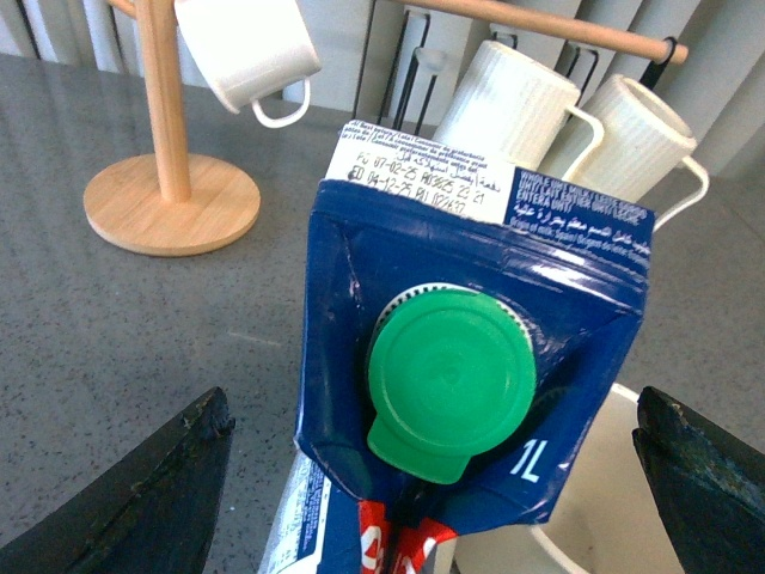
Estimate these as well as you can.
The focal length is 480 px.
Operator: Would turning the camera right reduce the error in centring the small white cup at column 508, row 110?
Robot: Yes
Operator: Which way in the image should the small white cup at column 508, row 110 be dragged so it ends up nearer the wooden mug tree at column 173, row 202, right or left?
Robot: Left
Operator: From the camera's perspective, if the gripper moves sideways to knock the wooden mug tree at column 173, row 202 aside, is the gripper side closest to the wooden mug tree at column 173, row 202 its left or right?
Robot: Left
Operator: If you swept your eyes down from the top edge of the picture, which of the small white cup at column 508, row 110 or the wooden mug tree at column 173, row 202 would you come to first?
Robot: The small white cup
